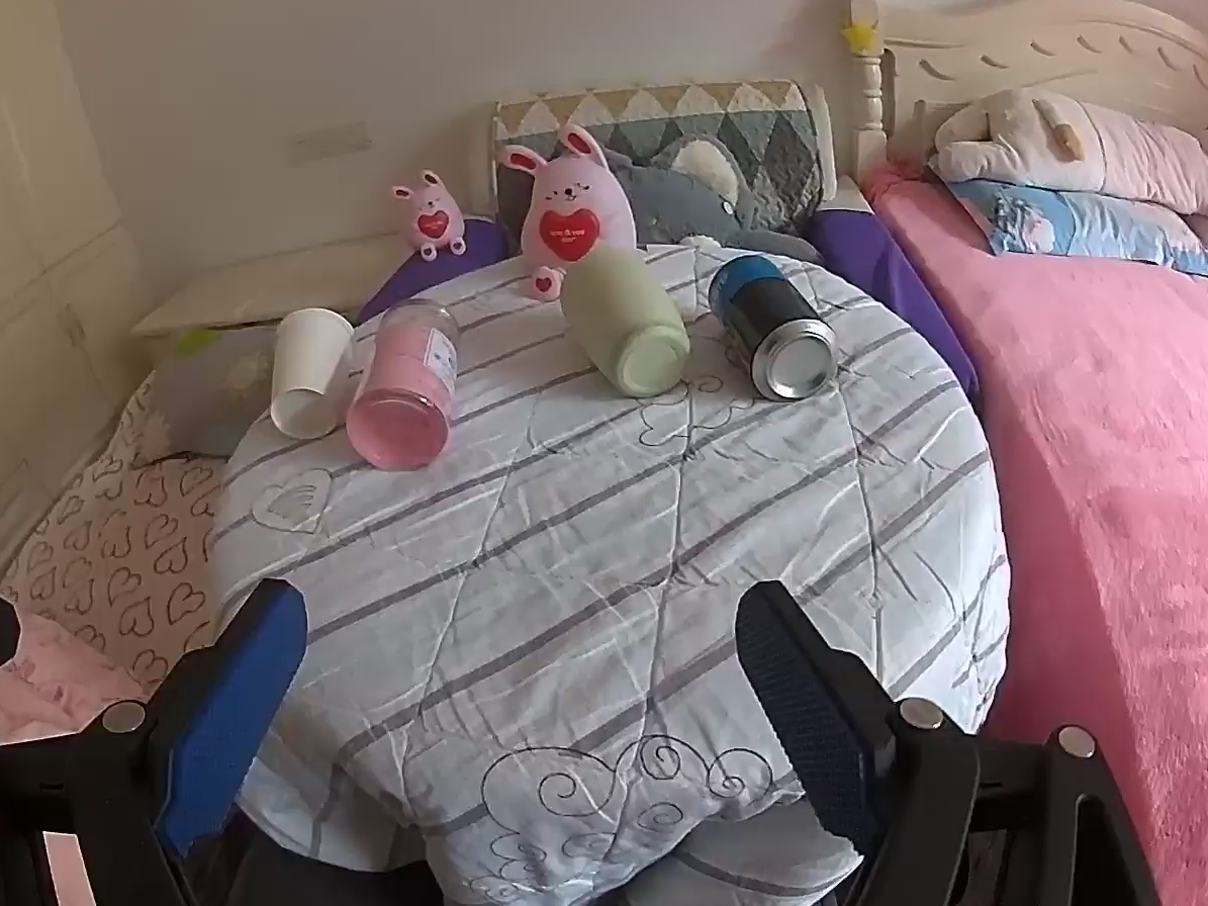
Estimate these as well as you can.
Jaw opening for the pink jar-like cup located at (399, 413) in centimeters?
6.1
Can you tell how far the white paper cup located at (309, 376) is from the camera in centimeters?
45.1
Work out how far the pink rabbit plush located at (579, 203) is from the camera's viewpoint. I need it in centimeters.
56.0
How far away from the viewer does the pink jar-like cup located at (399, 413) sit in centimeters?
39.7
